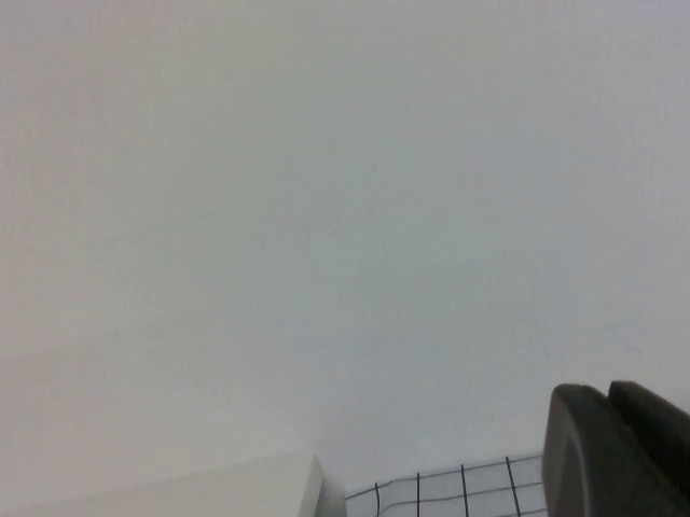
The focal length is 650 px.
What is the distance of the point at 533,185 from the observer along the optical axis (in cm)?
63.6

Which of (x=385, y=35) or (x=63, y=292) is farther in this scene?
(x=63, y=292)

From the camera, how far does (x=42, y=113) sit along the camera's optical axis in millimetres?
647

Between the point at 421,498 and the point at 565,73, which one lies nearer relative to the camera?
the point at 565,73

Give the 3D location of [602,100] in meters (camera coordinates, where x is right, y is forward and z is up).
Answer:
(0.232, 0.604, 0.151)

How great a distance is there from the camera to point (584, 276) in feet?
2.181

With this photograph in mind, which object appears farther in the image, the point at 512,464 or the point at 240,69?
the point at 512,464

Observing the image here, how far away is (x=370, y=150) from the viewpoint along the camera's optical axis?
635 millimetres

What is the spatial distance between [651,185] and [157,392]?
56.4cm

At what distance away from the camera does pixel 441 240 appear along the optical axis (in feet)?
2.170

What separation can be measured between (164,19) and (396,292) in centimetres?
34.5

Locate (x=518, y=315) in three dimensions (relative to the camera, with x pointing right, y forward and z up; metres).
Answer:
(0.176, 0.684, -0.051)

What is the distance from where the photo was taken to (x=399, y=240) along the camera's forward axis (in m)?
0.664

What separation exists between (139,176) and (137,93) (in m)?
0.081

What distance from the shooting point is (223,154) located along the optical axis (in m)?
0.647

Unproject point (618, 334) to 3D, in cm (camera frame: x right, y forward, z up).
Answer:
(27.8, 68.2, -7.1)

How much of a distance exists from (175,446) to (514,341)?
0.409m

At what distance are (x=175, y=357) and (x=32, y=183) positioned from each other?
0.233 m

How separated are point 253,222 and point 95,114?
183 mm

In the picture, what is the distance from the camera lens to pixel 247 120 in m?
0.634

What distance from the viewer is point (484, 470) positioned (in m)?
0.771
